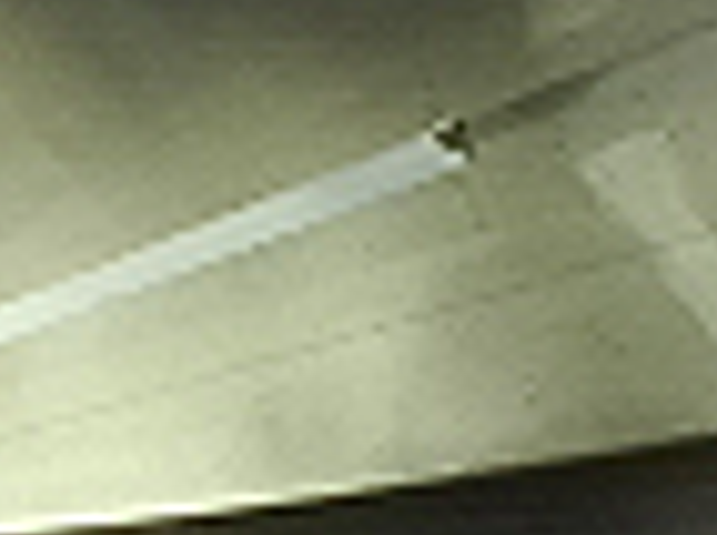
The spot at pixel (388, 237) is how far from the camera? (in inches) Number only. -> 32.9
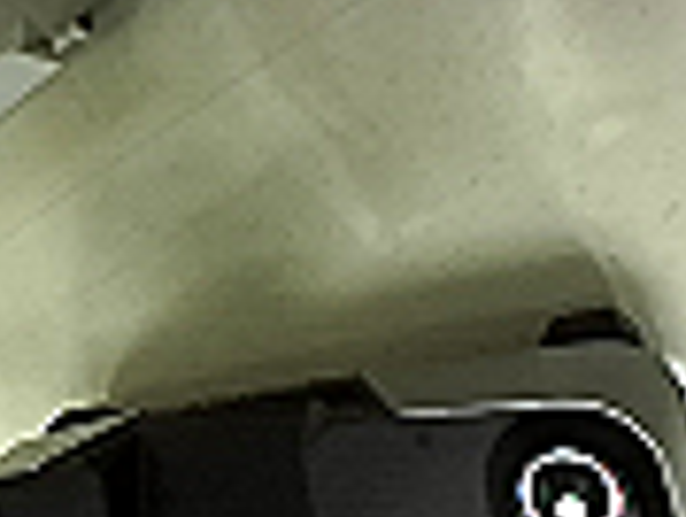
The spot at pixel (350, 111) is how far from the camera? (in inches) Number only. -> 31.9
